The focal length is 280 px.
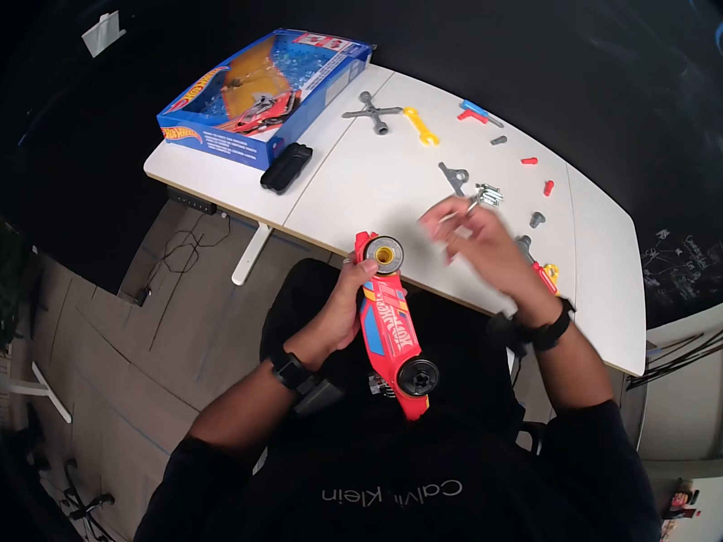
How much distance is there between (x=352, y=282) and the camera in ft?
0.938

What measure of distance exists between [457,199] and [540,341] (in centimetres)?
19.2

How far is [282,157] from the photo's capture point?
1.510 ft

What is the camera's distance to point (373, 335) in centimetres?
30.9

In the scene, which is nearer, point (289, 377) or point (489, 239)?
point (489, 239)

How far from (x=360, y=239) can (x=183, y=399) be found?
1.086m

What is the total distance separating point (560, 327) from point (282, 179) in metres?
0.461

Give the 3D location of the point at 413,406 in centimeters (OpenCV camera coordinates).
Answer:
(6.0, 16.3, 30.2)

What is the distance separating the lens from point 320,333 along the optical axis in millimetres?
313

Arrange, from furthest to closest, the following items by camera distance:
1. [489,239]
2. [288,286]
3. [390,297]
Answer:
1. [288,286]
2. [390,297]
3. [489,239]

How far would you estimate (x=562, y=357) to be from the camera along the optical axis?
25.5 cm

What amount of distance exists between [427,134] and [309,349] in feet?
1.684

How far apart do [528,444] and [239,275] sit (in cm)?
112.3

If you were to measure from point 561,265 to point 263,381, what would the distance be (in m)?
0.611

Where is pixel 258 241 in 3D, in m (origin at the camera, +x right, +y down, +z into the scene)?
(-0.450, -0.130, 1.149)

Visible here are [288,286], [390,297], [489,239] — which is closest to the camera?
[489,239]

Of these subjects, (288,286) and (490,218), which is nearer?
(490,218)

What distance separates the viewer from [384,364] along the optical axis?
0.307 meters

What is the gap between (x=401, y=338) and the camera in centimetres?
30.2

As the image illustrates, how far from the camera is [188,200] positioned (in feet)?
1.552

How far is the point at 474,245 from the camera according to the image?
0.263 m

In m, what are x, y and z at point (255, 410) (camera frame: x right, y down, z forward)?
(-0.130, 0.164, 0.284)
